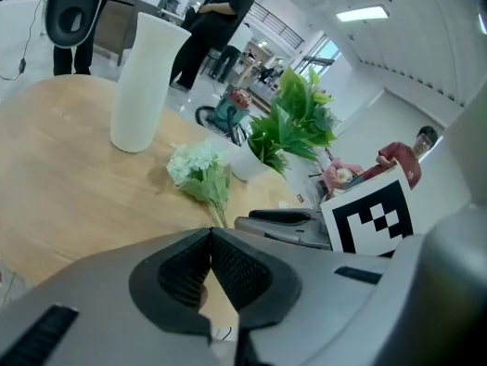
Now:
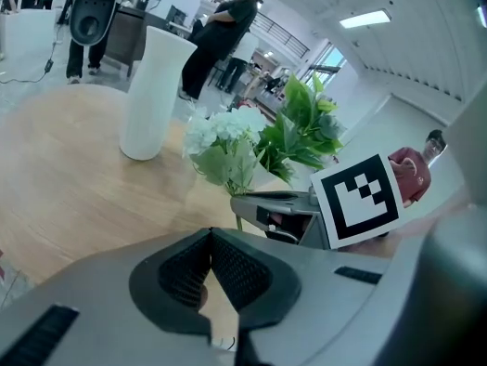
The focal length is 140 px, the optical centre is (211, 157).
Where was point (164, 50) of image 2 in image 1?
[156, 38]
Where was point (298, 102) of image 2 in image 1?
[293, 94]
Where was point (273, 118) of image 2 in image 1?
[266, 108]
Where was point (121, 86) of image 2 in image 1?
[110, 76]
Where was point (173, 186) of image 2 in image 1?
[167, 178]
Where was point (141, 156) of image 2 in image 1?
[133, 148]
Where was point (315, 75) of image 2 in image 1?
[311, 68]
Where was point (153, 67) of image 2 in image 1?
[144, 55]
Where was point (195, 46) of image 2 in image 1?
[189, 34]
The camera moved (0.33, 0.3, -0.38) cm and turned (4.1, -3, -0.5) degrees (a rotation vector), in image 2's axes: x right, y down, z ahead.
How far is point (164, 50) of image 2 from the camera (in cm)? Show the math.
In image 1: (156, 38)
Lens distortion: too large to triangulate
Depth ≈ 15.6 cm
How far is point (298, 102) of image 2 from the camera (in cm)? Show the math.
In image 1: (293, 94)
Lens distortion: too large to triangulate
Depth ≈ 27.1 cm
